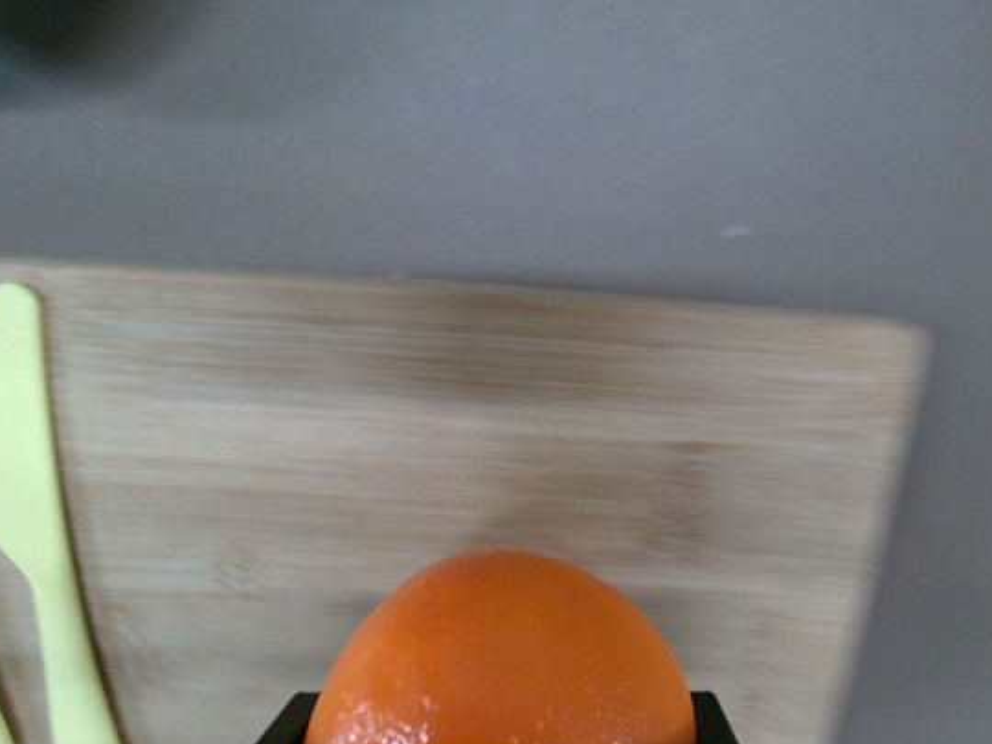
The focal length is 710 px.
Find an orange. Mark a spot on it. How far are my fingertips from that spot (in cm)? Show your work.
Where the fingertips would meet: pixel (504, 718), depth ≈ 16.4 cm
Orange: pixel (500, 733), depth ≈ 10.8 cm
Forward = object depth − fingertip depth = 10.8 − 16.4 = -5.6 cm
Right of the fingertips ≈ 0.3 cm
Down from the fingertips ≈ -1.9 cm
Straight-line distance = √(forward² + right² + down²) = √((-5.6)² + 0.3² + (-1.9)²) = 5.9 cm
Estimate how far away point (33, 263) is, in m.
0.174
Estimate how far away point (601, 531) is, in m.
0.197
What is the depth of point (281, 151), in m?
0.176
